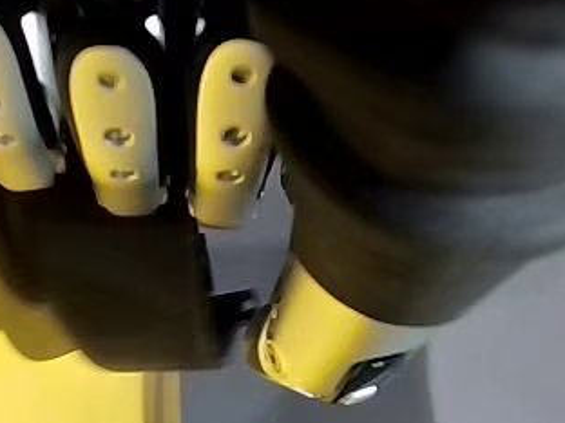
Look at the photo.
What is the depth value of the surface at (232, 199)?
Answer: Roughly 0.100 metres from the viewpoint.
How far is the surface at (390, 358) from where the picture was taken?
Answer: 0.105 metres, roughly.
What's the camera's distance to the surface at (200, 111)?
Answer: It's 0.084 metres away.
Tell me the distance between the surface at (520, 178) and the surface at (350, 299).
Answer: Roughly 0.031 metres.
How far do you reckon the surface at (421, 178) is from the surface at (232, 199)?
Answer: 0.040 metres or so.
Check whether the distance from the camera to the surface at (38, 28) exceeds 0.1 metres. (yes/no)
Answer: No
